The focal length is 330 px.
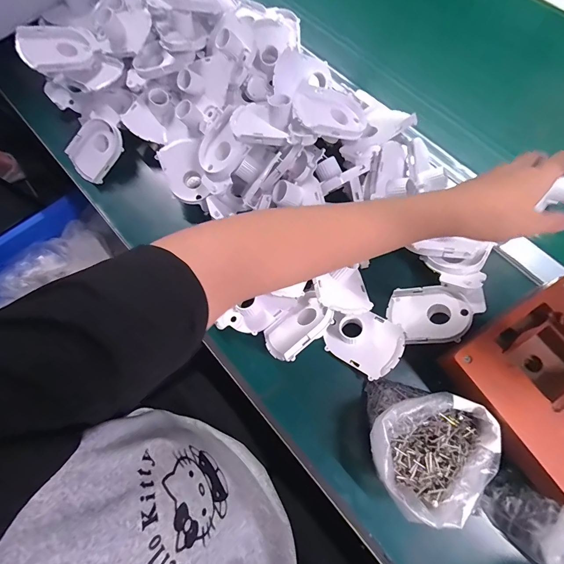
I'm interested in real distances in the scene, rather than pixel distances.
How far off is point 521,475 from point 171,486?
34.0 cm

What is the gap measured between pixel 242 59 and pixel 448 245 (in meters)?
0.354

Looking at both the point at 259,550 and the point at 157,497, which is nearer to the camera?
the point at 157,497

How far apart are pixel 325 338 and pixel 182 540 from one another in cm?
22.8

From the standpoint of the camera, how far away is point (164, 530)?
201 millimetres

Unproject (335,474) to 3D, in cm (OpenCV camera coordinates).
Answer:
(5.6, 19.9, 33.9)

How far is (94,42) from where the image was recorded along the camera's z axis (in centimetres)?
44.0

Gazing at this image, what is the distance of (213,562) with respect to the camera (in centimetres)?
23.3

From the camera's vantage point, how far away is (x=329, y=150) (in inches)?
15.03

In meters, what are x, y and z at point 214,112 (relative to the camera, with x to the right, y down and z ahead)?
(-0.090, -0.226, 0.436)

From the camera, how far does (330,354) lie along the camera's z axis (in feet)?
1.234

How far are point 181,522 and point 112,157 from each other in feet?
1.433

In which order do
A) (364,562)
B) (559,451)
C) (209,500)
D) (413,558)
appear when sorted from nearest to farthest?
(209,500) < (559,451) < (413,558) < (364,562)

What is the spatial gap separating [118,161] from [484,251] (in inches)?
19.36

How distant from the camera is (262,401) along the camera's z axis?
0.365 m

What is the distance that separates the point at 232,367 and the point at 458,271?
0.279 m

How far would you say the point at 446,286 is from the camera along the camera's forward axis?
0.367 m

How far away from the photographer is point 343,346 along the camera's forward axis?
37.5cm

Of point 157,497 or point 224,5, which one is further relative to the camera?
point 224,5

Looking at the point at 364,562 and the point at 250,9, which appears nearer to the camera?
the point at 250,9

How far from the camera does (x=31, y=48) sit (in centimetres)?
41.7

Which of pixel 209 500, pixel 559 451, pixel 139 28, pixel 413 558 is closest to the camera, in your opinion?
pixel 209 500

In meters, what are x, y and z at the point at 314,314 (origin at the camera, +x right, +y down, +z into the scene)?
(0.037, 0.037, 0.372)
